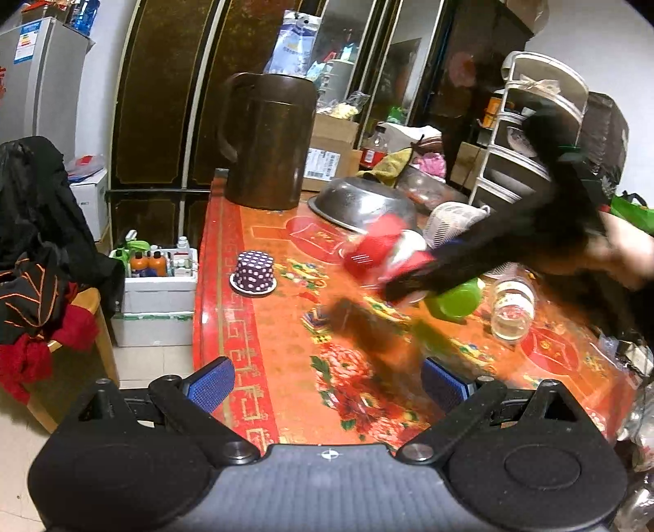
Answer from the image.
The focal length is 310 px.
Please tell me the depth of point [434, 346] as seen from the camera. Approx. 31.0 cm.
Tell me the distance between the camera and point [461, 415]. Approx. 7.3 cm.
What's the z-distance of point [143, 345] from the camera? Approx. 105.4 cm.
Check whether the distance from the camera to point [164, 367] exceeds 60 cm. Write 1 for yes and 0 for no. 1
What's the z-distance of point [91, 400] from the camera? Approx. 7.0 cm.
Is point [381, 343] nearer to the point the photo was taken from than point [452, 259]? Write 1 for yes and 0 for no. 0
